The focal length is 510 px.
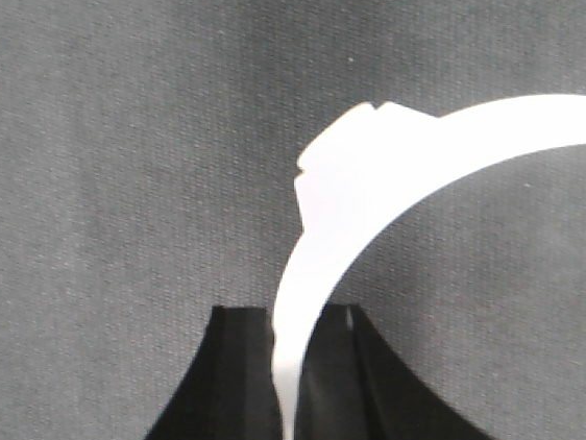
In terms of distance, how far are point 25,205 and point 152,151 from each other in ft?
0.17

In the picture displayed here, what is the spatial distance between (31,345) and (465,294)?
16.5cm

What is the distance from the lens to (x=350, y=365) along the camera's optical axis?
9.6cm

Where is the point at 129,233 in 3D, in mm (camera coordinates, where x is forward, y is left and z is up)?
(193, 61, -5)

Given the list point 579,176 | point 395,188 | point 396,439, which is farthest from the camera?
point 579,176

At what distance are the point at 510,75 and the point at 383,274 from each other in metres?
0.08

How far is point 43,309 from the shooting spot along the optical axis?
19.7cm

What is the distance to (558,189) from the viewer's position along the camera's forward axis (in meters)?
0.19

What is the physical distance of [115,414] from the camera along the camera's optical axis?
0.20 metres

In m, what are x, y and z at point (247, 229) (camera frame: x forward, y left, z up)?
(0.192, 0.017, -0.004)

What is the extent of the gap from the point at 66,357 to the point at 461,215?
0.518 ft

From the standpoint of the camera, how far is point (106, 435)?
0.670 feet

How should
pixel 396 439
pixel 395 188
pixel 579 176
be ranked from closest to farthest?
1. pixel 396 439
2. pixel 395 188
3. pixel 579 176

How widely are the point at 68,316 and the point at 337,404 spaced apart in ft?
0.47

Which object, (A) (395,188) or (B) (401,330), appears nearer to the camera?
(A) (395,188)

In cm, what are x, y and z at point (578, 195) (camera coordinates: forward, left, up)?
(18.8, -10.2, 0.9)

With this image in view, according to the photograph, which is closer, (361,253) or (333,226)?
(333,226)

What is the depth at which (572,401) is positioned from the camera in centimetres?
19.8

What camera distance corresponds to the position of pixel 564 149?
0.18 meters

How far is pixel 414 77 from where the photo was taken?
18.4cm

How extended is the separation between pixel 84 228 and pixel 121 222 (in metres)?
0.01

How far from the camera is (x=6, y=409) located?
0.20 m

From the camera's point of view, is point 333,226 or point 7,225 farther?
point 7,225
